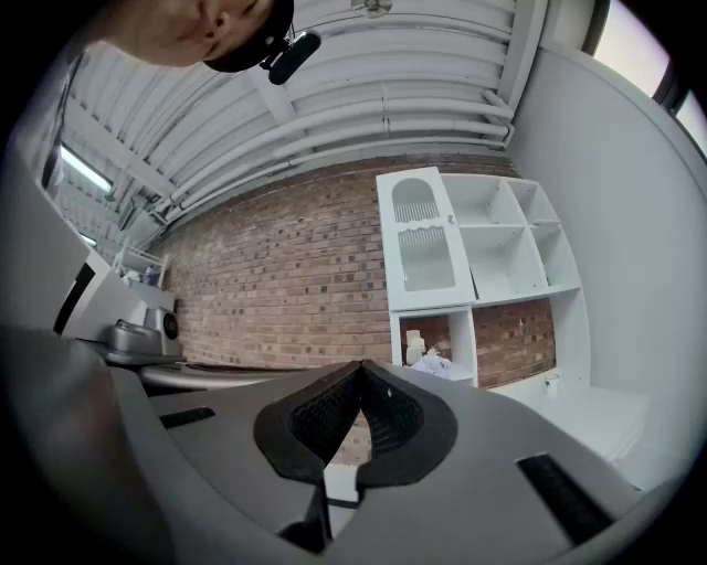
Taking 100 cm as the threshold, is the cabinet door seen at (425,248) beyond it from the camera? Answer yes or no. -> no
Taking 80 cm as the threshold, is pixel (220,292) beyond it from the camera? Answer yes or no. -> yes
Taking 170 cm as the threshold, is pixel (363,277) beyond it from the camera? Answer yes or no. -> no
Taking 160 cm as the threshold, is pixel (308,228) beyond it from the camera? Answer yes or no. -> no
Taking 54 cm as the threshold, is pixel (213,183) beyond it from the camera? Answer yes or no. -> yes
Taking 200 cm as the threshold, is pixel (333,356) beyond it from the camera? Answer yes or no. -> no
